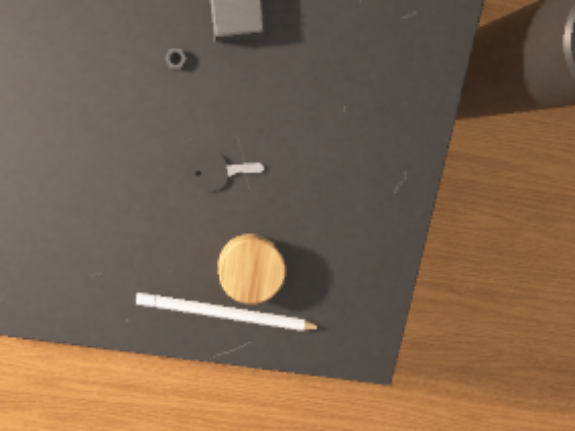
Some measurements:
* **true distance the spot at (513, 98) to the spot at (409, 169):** 14.6 centimeters
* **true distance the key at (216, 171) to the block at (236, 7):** 11.0 centimeters
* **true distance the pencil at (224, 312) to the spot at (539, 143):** 90.0 centimeters
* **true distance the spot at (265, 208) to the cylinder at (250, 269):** 5.1 centimeters
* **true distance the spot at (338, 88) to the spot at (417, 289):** 77.4 centimeters
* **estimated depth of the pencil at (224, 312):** 41.0 centimeters
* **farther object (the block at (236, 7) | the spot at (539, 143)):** the spot at (539, 143)
